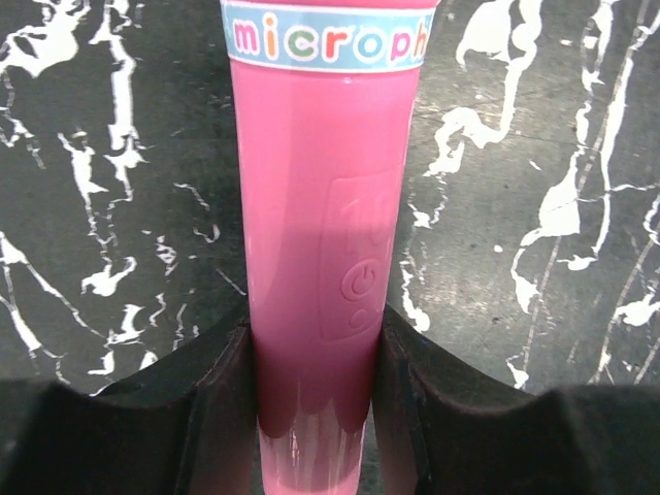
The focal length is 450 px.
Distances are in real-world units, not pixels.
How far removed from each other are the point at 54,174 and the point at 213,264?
0.061 m

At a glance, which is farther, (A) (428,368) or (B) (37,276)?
(B) (37,276)

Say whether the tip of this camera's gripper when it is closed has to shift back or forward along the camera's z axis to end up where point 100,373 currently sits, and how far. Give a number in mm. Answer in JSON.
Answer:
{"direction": "forward", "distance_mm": 19}

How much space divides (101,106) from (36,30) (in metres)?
0.029

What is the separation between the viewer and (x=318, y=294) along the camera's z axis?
9.4 centimetres

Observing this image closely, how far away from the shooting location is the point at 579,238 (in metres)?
0.150

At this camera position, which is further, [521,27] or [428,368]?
[521,27]

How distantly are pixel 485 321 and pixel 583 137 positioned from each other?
6.8 cm

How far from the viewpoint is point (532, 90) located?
5.43 inches

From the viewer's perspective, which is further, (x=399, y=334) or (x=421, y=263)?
(x=421, y=263)

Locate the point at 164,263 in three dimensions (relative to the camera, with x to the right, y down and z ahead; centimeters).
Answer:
(-5.8, 0.6, 15.6)

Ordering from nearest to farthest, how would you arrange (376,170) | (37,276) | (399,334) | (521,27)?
(376,170)
(399,334)
(521,27)
(37,276)

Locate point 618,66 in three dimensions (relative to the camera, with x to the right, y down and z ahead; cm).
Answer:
(8.7, -5.5, 13.6)

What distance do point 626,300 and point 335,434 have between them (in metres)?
0.114

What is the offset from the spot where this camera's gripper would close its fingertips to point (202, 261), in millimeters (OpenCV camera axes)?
(-39, -14, 6)

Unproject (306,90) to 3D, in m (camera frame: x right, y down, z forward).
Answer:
(-0.004, -0.026, 0.073)

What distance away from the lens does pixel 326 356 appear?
0.102 metres

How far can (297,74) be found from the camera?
72mm

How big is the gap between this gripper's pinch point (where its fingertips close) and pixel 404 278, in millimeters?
33

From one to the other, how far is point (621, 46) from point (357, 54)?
109 mm

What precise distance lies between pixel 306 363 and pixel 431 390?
39 mm

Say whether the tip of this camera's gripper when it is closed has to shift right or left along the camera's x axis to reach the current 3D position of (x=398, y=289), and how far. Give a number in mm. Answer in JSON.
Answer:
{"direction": "right", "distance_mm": 29}

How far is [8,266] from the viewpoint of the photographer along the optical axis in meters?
0.157

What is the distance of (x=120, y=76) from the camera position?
13.9 centimetres

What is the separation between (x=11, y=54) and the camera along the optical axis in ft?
0.452

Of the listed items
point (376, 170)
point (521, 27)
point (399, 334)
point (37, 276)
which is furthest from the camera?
point (37, 276)

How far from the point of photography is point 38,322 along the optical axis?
0.163m
